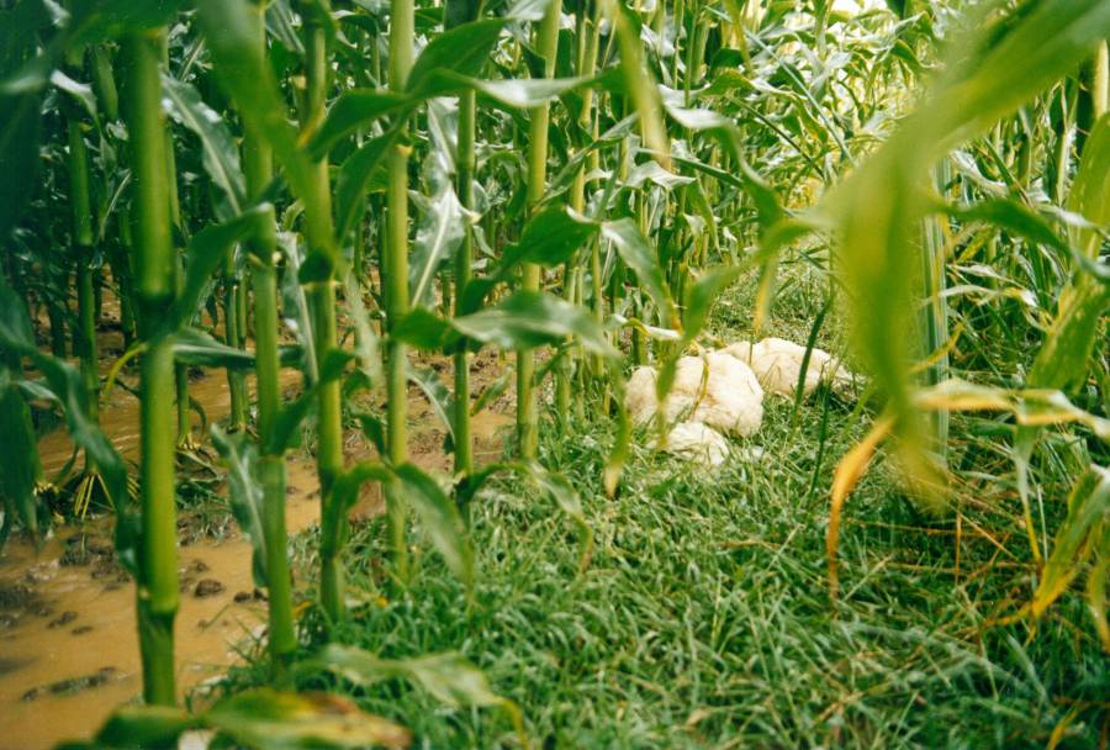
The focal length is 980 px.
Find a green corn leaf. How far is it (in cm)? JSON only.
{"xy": [417, 671], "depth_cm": 72.0}
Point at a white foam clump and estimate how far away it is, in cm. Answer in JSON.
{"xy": [698, 402], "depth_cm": 142.1}
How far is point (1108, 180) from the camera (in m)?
0.827
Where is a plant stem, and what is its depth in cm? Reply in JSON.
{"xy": [153, 365], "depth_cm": 73.7}
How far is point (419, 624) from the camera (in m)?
0.946
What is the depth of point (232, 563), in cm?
131.3
